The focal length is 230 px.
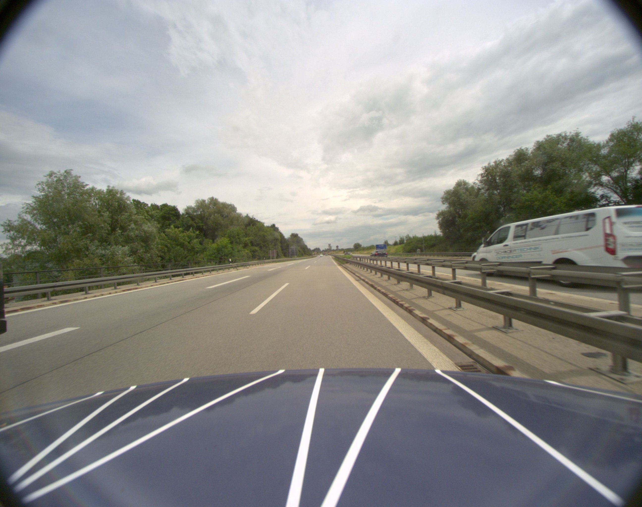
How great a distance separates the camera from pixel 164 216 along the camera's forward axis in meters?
50.3

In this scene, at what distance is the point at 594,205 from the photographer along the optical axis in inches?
914

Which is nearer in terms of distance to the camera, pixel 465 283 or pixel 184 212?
pixel 465 283

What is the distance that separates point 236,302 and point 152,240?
102 ft

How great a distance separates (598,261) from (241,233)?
45.7 m

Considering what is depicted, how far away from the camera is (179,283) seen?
14.3 metres

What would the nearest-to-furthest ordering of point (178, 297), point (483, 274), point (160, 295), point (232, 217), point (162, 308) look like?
point (483, 274), point (162, 308), point (178, 297), point (160, 295), point (232, 217)

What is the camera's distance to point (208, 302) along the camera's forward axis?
8.27m

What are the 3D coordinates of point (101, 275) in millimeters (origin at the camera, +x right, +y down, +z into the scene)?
(-11218, 984, 11462)

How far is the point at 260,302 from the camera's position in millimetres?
7990

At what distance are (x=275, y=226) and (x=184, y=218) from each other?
89.4 feet

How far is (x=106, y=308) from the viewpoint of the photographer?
7.73 metres

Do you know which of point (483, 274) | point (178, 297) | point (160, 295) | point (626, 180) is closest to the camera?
point (483, 274)

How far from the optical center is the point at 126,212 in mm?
28433

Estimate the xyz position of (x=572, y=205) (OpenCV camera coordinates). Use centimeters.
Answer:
(2367, -482, 2130)

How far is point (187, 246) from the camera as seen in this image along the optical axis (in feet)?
112

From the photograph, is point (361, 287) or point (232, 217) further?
point (232, 217)

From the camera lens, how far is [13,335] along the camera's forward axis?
203 cm

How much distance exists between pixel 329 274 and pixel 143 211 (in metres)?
52.5

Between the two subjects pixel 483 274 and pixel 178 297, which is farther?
pixel 178 297

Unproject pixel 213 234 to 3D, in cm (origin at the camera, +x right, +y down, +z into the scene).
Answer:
(-2878, -560, 5988)

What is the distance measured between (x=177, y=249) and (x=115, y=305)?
2622cm

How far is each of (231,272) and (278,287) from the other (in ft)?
42.0
